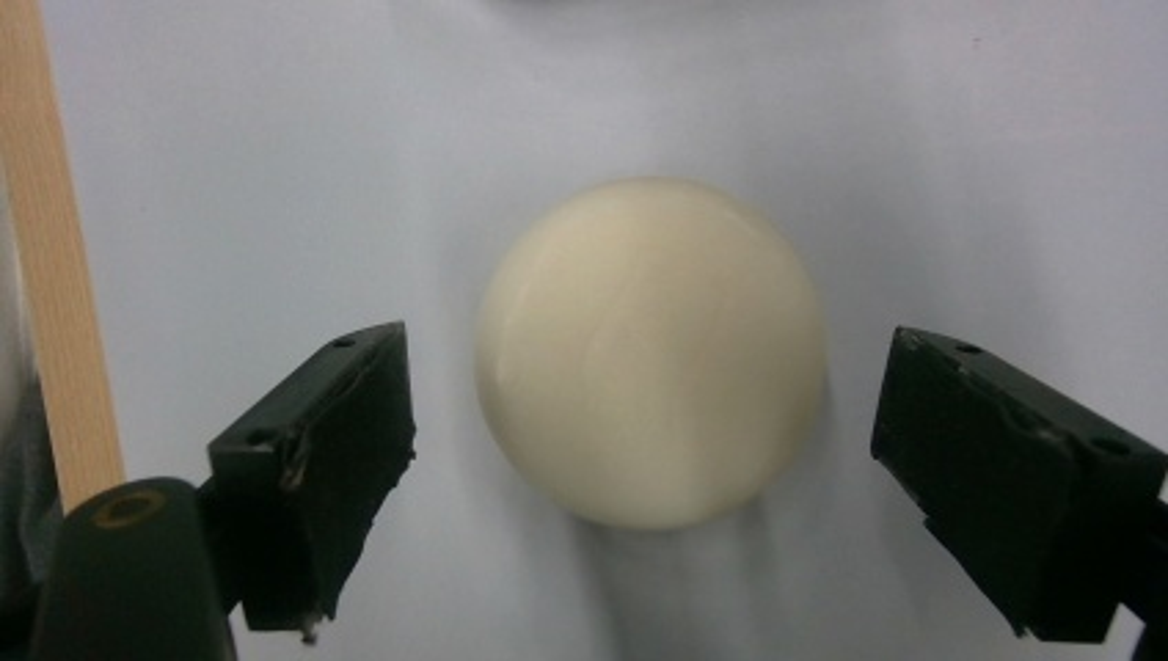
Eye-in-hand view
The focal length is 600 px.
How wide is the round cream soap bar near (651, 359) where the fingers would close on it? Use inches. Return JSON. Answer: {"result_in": 2.5}
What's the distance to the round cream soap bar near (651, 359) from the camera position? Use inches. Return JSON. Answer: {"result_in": 4.1}
